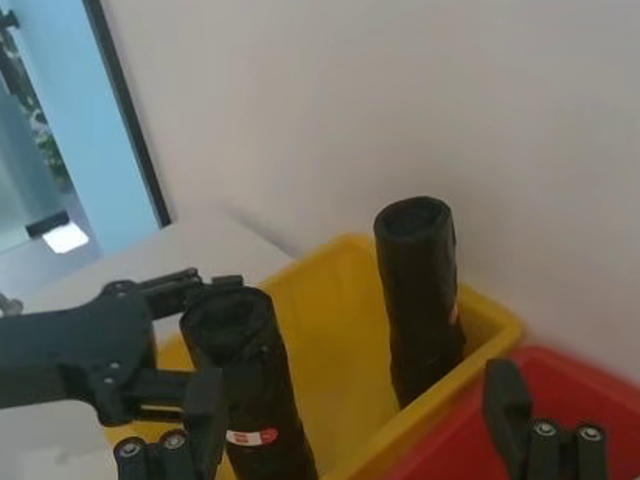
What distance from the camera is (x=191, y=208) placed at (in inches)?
31.97

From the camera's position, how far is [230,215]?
70.7 cm

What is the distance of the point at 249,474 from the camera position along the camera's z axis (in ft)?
1.126

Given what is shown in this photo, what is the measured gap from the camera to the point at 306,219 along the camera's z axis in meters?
0.574

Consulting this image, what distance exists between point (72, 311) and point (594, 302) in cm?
28.9

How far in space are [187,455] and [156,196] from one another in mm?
773

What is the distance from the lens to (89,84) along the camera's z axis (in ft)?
3.563

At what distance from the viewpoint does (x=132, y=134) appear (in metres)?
0.839

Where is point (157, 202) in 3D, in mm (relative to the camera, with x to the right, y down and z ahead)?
(-232, -53, 882)

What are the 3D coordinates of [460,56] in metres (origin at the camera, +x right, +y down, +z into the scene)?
(0.079, -0.102, 0.344)

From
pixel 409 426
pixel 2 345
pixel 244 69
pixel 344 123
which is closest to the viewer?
pixel 2 345

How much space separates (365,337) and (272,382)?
19.5 cm

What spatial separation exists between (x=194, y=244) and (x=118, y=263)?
0.275 feet

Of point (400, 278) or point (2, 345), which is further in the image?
point (400, 278)

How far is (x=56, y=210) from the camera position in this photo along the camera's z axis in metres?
2.220

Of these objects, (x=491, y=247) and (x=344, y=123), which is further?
(x=344, y=123)

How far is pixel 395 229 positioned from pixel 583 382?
143 millimetres

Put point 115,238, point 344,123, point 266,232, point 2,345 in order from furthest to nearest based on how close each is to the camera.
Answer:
point 115,238 → point 266,232 → point 344,123 → point 2,345

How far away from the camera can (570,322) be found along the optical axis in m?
0.367

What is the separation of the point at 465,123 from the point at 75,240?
2084 millimetres

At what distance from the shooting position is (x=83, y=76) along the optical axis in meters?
1.103

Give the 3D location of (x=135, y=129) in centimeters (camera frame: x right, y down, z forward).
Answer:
(-25.0, -14.9, 84.1)
